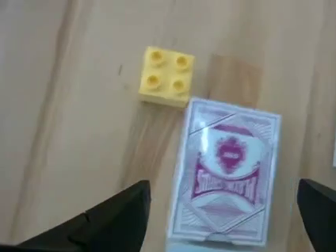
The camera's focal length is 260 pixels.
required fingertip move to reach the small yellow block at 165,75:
34 millimeters left; 41 millimeters up; 72 millimeters forward
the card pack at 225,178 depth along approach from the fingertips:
53 millimeters
